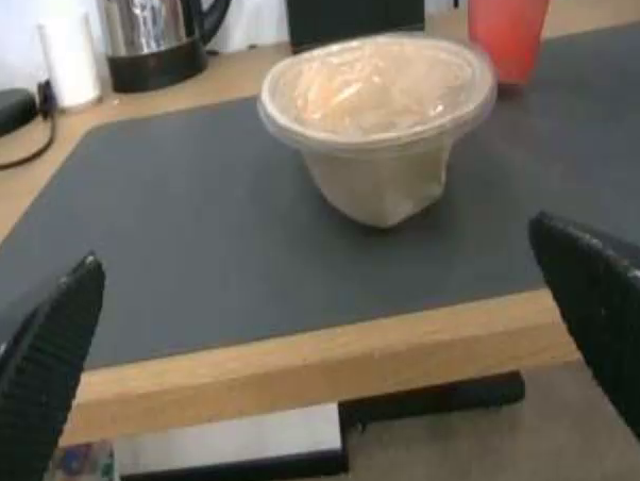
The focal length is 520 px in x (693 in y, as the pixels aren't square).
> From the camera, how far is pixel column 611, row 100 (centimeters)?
46.6 centimeters
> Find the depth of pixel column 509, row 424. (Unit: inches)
53.6 inches
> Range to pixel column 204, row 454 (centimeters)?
127.5 centimeters
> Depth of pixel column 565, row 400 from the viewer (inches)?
55.2 inches
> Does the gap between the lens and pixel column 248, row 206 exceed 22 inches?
no
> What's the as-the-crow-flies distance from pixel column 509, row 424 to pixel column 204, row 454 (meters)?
0.764 meters
